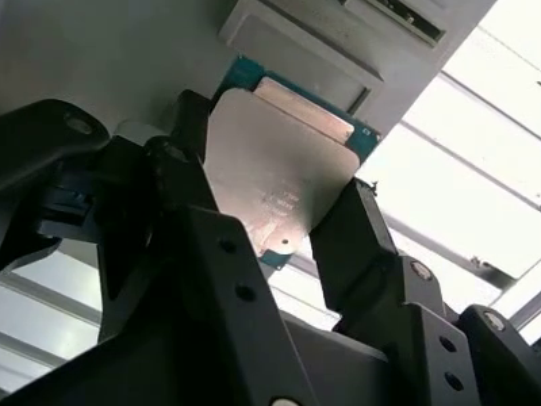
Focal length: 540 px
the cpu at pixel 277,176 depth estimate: 0.14 m.
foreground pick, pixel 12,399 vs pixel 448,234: Pixel 12,399.
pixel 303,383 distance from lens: 0.07 m.
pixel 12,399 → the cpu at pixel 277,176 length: 0.09 m.
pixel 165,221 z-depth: 0.09 m.
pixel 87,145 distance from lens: 0.10 m.
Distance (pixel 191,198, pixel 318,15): 0.11 m.
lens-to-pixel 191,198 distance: 0.10 m.
